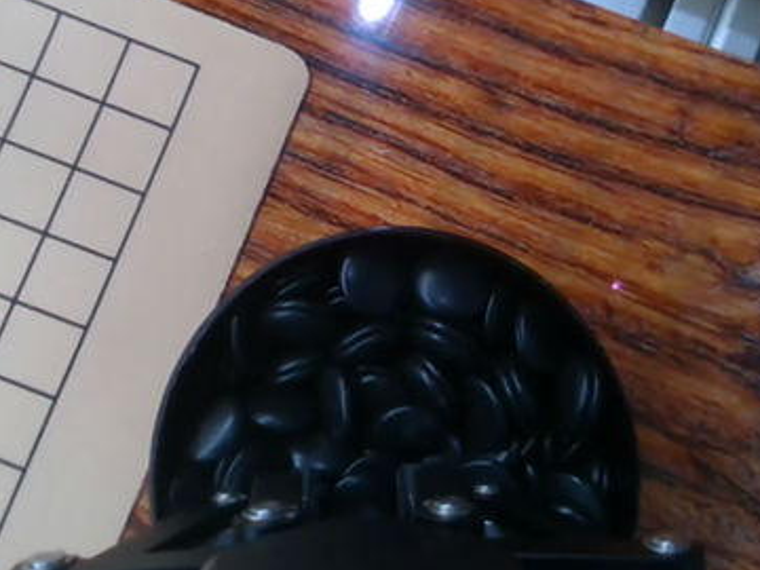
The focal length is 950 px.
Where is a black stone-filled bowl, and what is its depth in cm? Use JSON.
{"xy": [395, 353], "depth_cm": 26.0}
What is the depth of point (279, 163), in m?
0.306
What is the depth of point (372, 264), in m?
0.259
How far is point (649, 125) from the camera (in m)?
0.313
